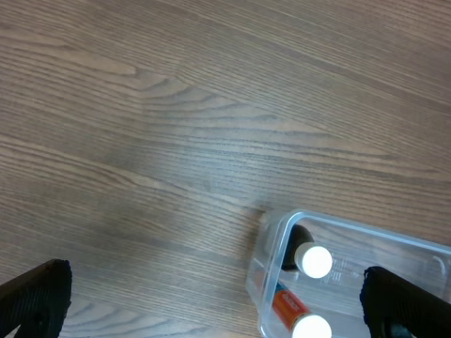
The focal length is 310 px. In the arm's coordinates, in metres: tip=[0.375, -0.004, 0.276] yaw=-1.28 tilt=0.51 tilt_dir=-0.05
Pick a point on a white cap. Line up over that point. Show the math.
White cap: at (313, 258)
Where the gripper would land: (171, 203)
Gap right in the image ≈ 0.124 m
Gap up in the image ≈ -0.042 m
Image right, in the arm's axes = (cos(yaw), sin(yaw)) = (cos(-1.28), sin(-1.28)) = (0.287, -0.958)
Image up, in the arm's axes = (-sin(yaw), cos(yaw)) = (0.958, 0.287)
Move = gap right × image right + gap up × image up = 0.124 × (0.287, -0.958) + (-0.042) × (0.958, 0.287) = (-0.005, -0.131) m
New position = tip + move = (0.375, -0.004) + (-0.005, -0.131) = (0.370, -0.135) m
Length of the move = √((-0.005)² + (-0.131)²) = 0.131 m
Lined up to begin with (within 0.02 m)? 0.131 ≥ 0.02, so no
